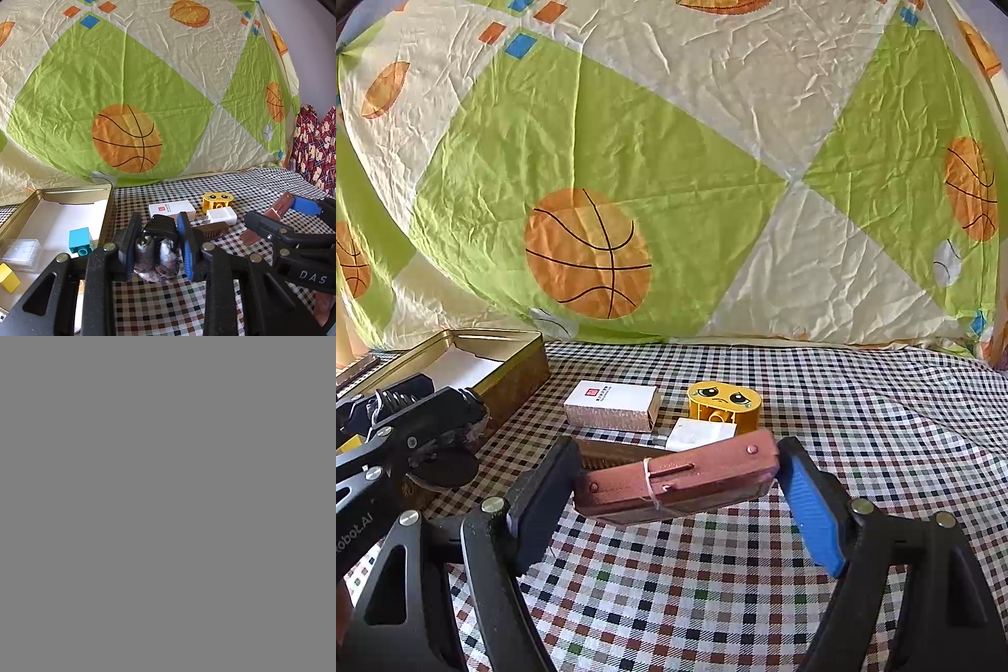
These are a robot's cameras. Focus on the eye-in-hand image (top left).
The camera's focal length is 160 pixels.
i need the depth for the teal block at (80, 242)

It's about 16.8 centimetres away.

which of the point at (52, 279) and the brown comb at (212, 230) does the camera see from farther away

I think the brown comb at (212, 230).

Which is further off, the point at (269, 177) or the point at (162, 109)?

The point at (269, 177) is further.

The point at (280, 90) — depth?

Somewhere near 46.3 centimetres.

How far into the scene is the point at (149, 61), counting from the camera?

It's roughly 29.9 centimetres from the lens.

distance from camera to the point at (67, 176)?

Roughly 33.2 centimetres.

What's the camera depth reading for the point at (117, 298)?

Roughly 12.7 centimetres.

